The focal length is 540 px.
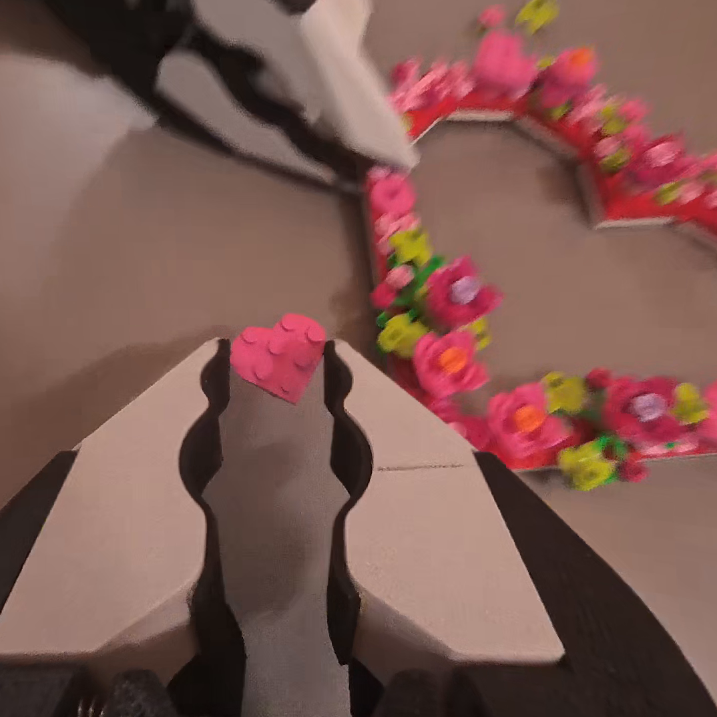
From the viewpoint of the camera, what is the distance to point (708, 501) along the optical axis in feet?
0.663

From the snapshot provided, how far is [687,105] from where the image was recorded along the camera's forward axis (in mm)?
273

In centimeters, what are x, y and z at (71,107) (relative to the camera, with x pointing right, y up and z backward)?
(-13.1, 11.1, -23.0)

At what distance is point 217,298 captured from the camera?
0.205 m

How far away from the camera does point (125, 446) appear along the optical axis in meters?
0.090

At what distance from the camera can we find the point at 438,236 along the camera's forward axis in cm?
22.9

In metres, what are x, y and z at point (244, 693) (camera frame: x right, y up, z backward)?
(-0.037, -0.103, -0.154)

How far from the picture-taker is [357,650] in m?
0.073

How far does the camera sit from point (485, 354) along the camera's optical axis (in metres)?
0.212

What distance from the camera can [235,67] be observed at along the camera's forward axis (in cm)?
20.8

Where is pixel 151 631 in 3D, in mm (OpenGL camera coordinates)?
(-26, -34, -61)

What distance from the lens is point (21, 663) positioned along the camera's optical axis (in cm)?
5.5
